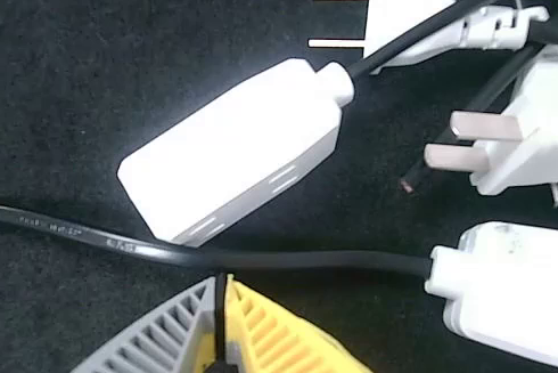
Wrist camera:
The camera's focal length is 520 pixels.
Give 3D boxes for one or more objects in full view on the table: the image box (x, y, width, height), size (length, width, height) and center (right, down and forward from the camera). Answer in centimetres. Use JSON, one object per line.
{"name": "white extension cord socket", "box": [117, 59, 237, 187], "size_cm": [5.5, 2.3, 2.8], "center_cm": [-0.7, -0.8, 12.5]}

